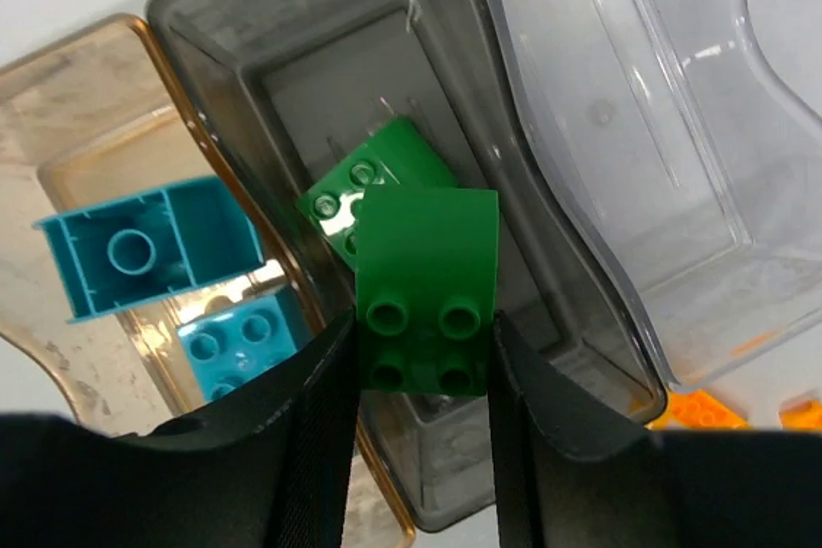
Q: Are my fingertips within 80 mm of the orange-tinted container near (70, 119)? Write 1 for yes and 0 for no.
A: 0
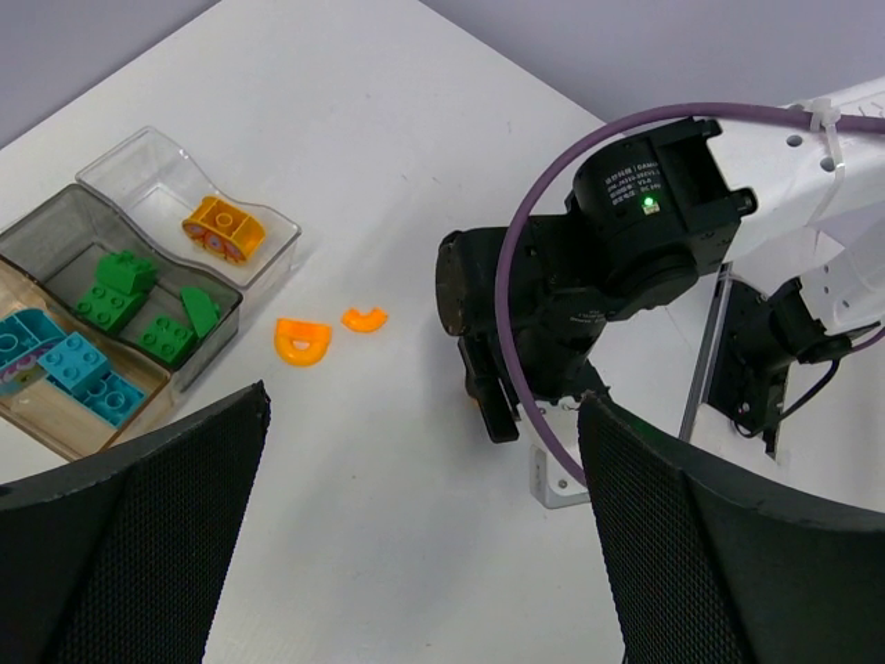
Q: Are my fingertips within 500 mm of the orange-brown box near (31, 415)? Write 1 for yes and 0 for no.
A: 1
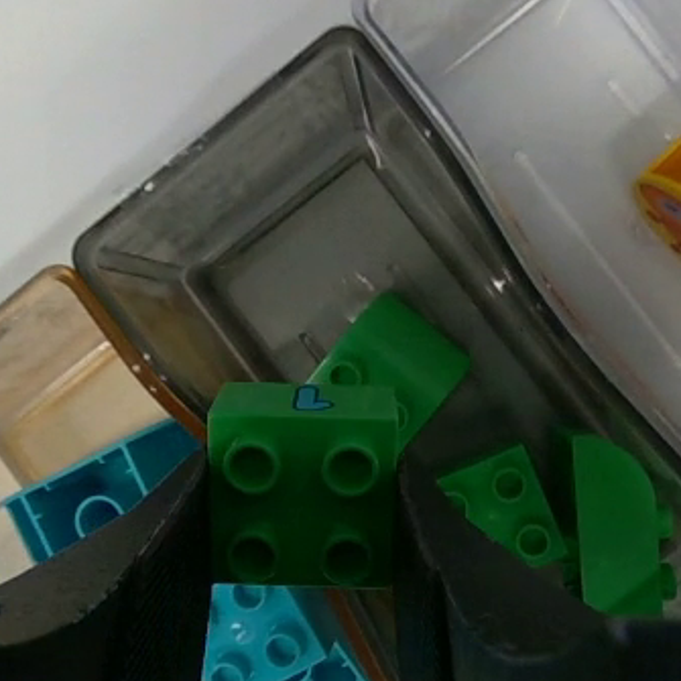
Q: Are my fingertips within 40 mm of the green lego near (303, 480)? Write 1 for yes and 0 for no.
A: 1
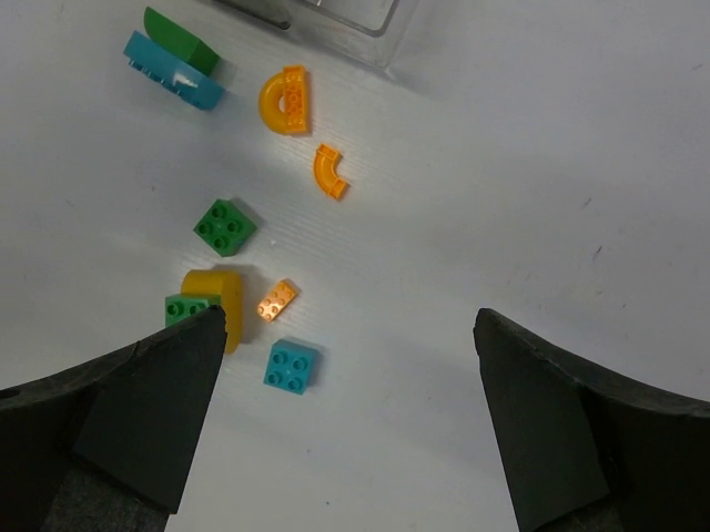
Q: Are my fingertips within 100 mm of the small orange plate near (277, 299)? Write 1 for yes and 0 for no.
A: 0
